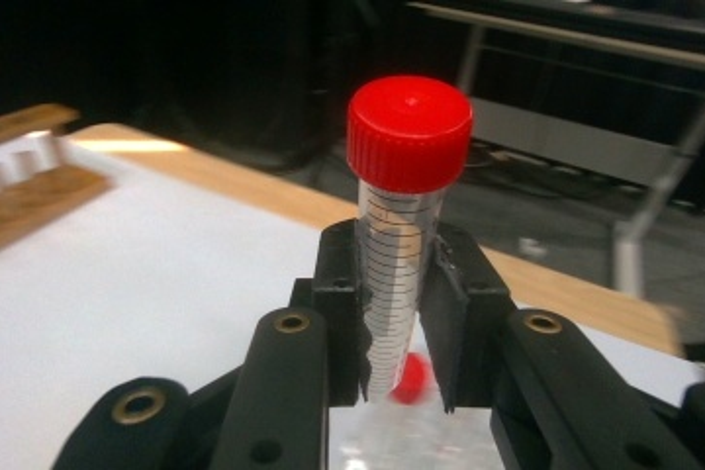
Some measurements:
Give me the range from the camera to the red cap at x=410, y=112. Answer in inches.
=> 2.3 in
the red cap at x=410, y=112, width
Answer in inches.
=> 0.6 in
